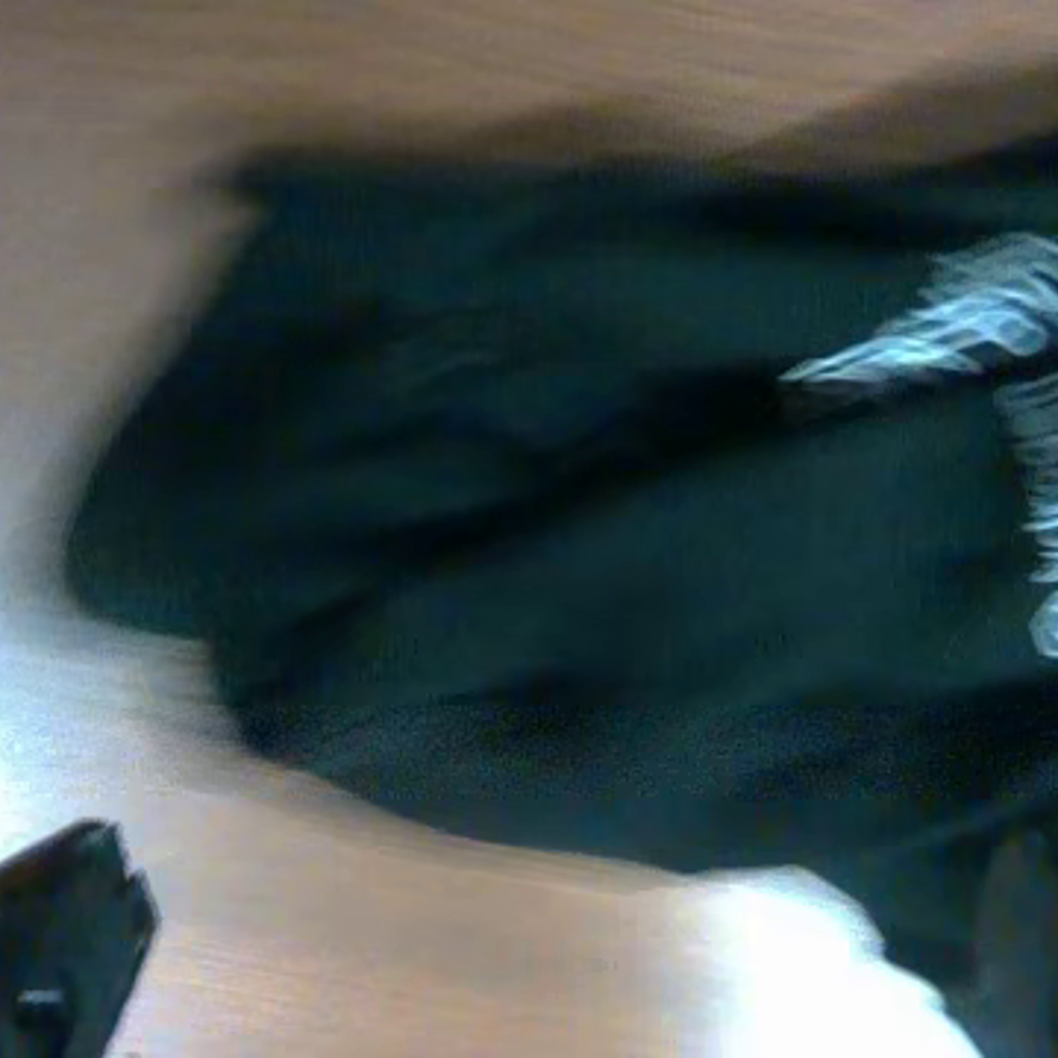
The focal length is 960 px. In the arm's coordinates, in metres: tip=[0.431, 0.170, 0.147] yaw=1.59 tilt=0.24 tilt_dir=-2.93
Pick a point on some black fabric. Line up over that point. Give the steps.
Black fabric: at (603, 603)
Where the gripper would land: (587, 576)
Gap right in the image ≈ 0.004 m
Gap up in the image ≈ -0.006 m
Image right, in the arm's axes = (cos(yaw), sin(yaw)) = (cos(1.59), sin(1.59)) = (-0.019, 1.000)
Image up, in the arm's axes = (-sin(yaw), cos(yaw)) = (-1.000, -0.019)
Move = gap right × image right + gap up × image up = 0.004 × (-0.019, 1.000) + (-0.006) × (-1.000, -0.019) = (0.006, 0.004) m
Goal = tip + move = (0.431, 0.170) + (0.006, 0.004) = (0.437, 0.174) m
Length of the move = √(0.006² + 0.004²) = 0.007 m
Lined up to begin with (within 0.02 m)? 0.007 < 0.02, so yes
